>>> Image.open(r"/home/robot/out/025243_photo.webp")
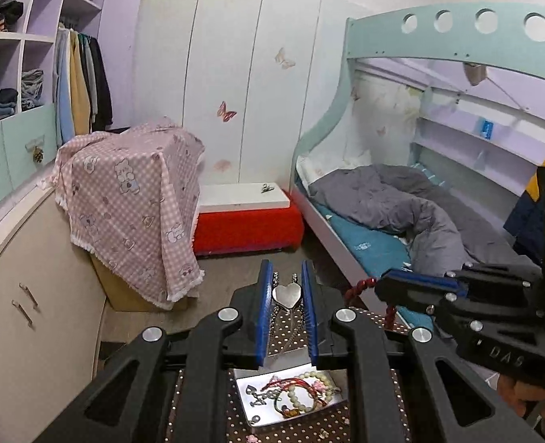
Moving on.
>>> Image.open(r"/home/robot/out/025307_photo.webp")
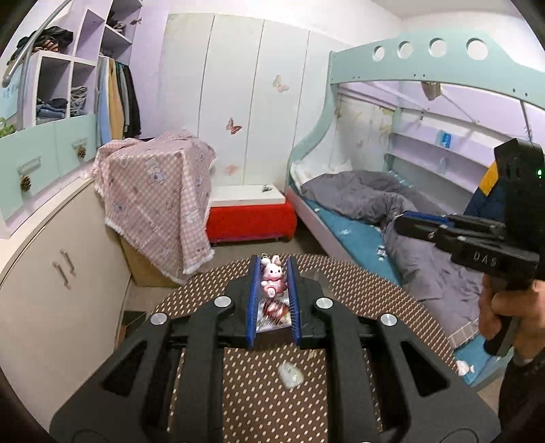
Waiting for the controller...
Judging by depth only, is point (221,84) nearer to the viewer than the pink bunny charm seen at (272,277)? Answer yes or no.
no
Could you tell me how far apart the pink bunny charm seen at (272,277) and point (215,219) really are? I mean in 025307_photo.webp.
around 4.6 ft
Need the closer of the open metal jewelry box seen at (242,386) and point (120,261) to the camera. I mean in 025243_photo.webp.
the open metal jewelry box seen at (242,386)
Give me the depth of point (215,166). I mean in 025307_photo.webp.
around 5.4 ft
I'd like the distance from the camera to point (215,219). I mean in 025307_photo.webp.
around 4.8 ft
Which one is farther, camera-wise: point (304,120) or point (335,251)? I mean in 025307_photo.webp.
point (304,120)
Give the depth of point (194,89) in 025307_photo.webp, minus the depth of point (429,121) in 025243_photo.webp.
-1.3 ft
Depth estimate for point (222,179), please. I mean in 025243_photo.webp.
around 5.5 ft
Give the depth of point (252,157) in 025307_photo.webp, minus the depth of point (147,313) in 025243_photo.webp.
1.8 ft
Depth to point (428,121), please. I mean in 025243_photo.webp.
around 5.7 ft
